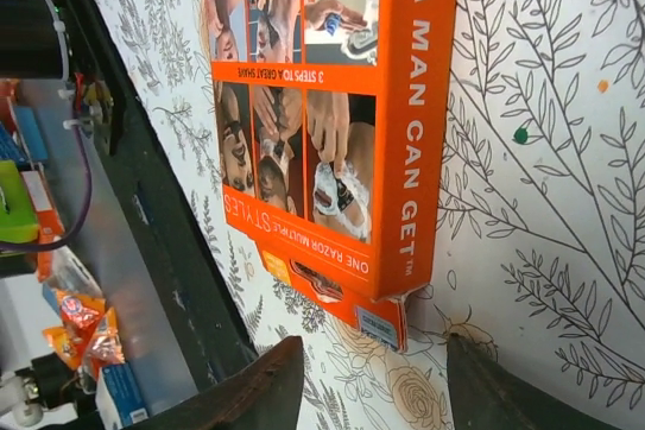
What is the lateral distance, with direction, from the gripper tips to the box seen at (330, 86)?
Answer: Left 0.5 inches.
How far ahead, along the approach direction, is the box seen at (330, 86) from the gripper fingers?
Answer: 1.7 inches.
